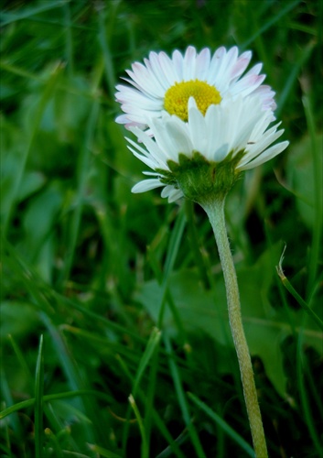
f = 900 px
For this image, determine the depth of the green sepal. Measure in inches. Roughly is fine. 5 inches
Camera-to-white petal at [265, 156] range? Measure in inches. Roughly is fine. 5 inches
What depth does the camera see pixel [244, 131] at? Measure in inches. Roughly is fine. 5 inches
